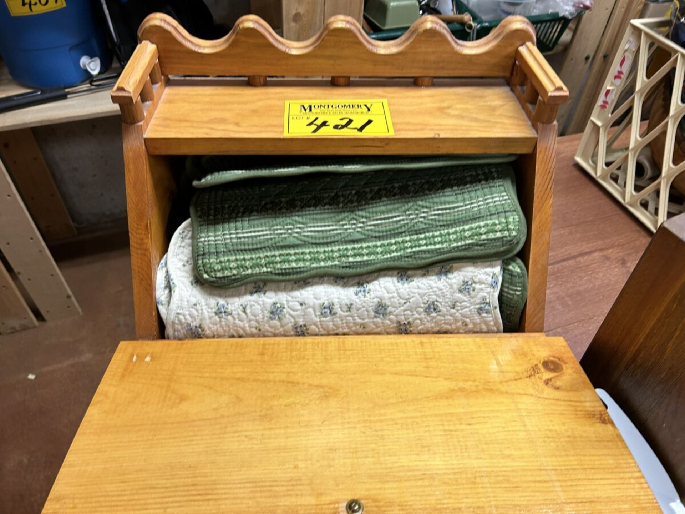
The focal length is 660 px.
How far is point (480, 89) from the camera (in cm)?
81.8
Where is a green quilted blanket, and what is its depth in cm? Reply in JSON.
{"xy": [355, 223], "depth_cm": 80.2}
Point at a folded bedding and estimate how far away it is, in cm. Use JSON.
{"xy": [340, 300], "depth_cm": 79.8}
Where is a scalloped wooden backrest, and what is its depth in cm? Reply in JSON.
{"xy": [338, 51], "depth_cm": 77.9}
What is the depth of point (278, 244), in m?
0.789
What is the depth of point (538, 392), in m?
0.725
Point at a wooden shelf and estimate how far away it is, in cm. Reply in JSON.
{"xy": [407, 106], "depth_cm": 78.3}
